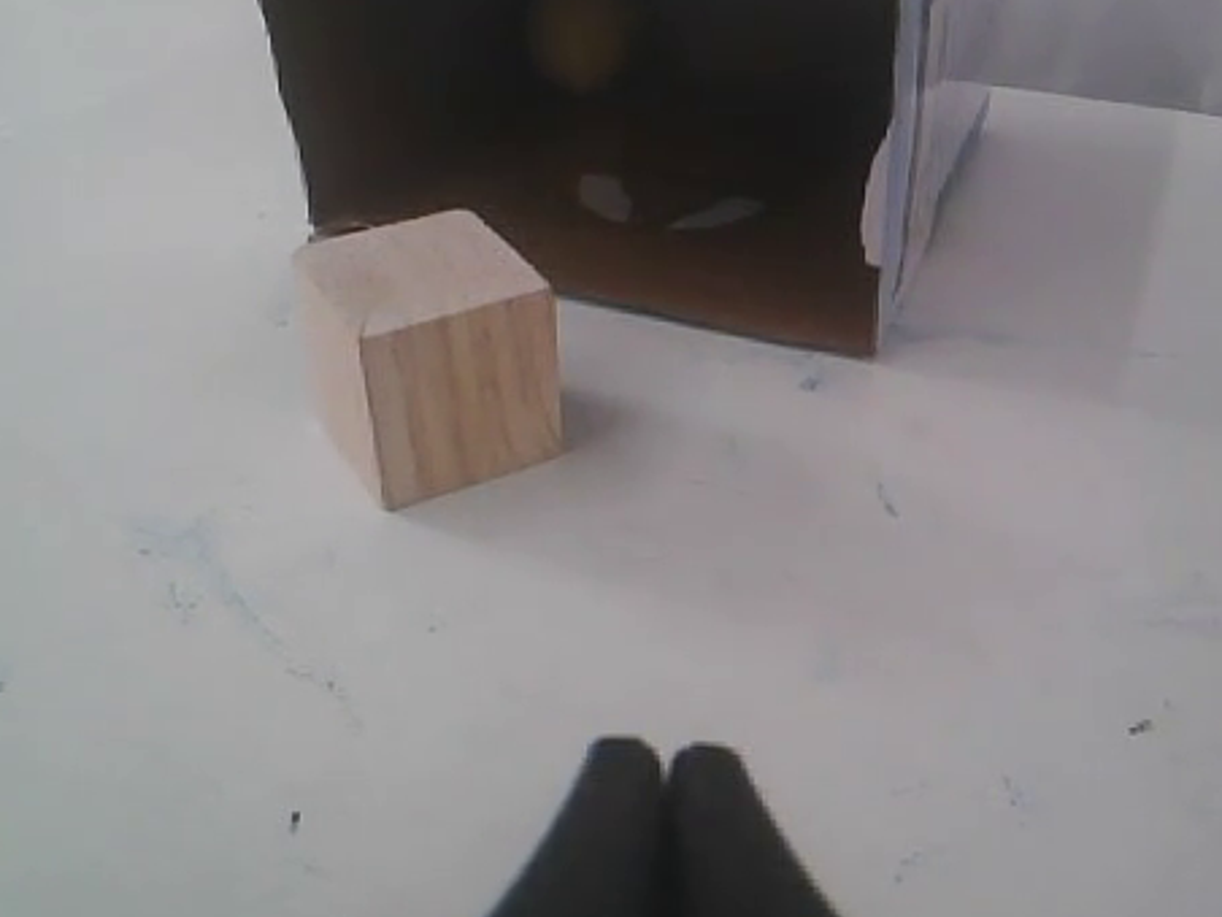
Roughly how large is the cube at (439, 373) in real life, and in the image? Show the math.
True size ≈ 8.4 cm
Edges: (406, 222), (464, 487)
Apparent size = sqrt((464 - 406)^2 + (487 - 222)^2) = 271 px
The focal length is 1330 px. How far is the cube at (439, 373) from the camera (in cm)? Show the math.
Depth = focal length * true size / apparent size = 1330 * 8.4 / 271 = 41.2 cm
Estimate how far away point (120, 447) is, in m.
0.42
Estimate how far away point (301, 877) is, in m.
0.30
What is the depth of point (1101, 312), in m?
0.50
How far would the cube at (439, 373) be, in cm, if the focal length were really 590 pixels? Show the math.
Depth = focal length * true size / apparent size = 590 * 8.4 / 271 = 18.3 cm
